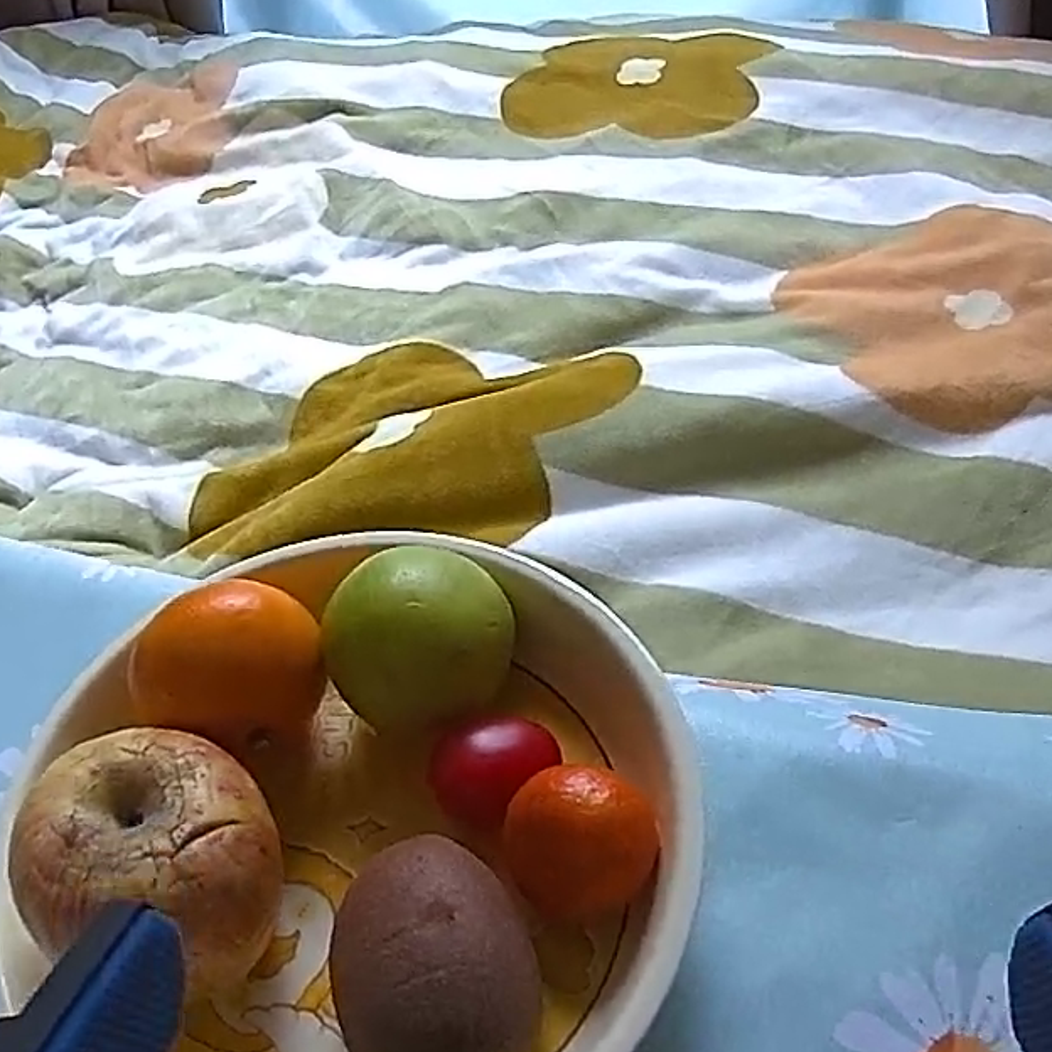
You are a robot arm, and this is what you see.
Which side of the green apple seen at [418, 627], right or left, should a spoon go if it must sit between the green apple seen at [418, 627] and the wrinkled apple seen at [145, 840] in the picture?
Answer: left
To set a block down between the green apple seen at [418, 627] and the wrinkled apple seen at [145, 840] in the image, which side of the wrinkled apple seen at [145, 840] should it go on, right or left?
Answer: right
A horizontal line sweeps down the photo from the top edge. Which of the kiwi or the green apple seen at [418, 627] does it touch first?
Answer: the green apple
